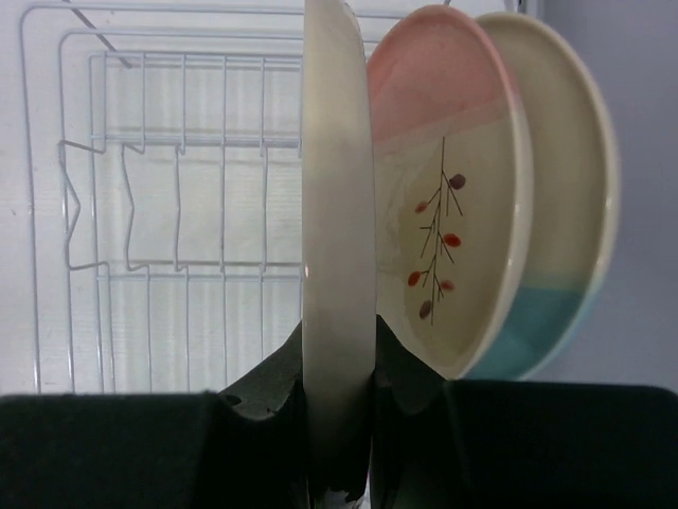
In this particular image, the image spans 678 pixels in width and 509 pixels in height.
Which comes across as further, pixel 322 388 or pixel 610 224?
pixel 610 224

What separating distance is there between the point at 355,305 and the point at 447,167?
0.122 meters

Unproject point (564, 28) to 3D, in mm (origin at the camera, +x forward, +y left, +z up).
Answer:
(347, -185, 193)

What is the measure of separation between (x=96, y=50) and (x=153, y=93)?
0.181 feet

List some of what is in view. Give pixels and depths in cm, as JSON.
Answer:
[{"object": "pinkish twig-printed plate", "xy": [445, 212], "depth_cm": 19.4}, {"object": "upright cream plate", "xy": [337, 212], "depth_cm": 9.0}, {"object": "hindmost plate", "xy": [572, 212], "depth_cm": 17.0}, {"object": "dish rack", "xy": [160, 212], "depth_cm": 34.6}]

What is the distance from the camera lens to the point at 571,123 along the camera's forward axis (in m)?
0.169

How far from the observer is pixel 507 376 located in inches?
7.75

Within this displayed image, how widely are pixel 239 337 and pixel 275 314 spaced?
37 millimetres

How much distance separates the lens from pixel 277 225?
1.146 ft

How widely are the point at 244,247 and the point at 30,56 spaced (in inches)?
8.94

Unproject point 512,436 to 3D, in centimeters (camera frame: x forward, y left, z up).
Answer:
(3.4, -1.4, -1.5)

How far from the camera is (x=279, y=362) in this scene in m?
0.097

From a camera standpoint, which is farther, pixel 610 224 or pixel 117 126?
pixel 117 126

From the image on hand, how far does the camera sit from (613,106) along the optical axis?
0.303 metres

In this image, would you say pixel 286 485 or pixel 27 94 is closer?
pixel 286 485

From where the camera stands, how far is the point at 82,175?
34.1cm

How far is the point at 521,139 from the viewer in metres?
0.153

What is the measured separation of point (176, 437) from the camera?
38 millimetres
